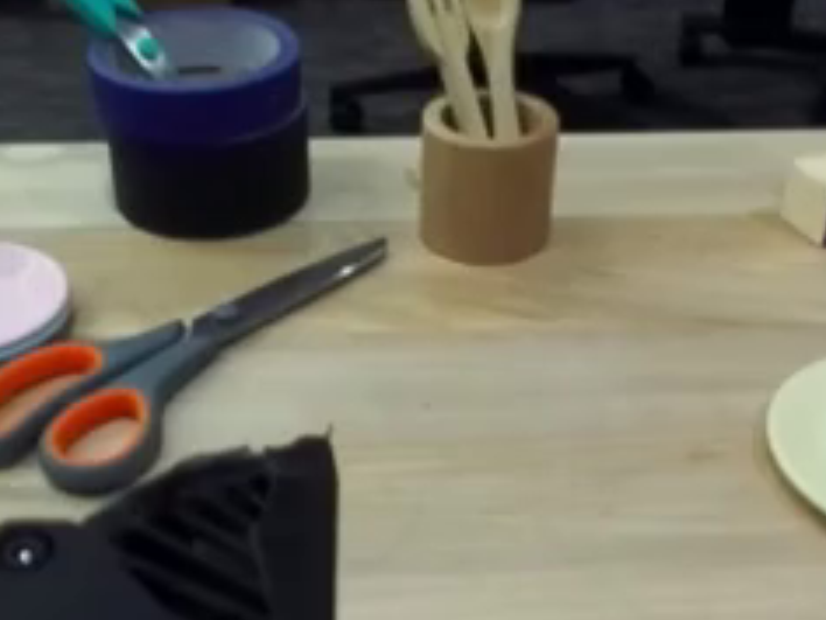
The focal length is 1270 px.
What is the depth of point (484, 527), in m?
0.427
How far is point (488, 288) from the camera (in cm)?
54.8
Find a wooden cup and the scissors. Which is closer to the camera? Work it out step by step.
Wooden cup: at (491, 180), depth ≈ 53.9 cm
Scissors: at (71, 401), depth ≈ 46.9 cm
Compare the depths: 46.9 < 53.9
Answer: scissors
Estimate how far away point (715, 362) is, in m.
0.500
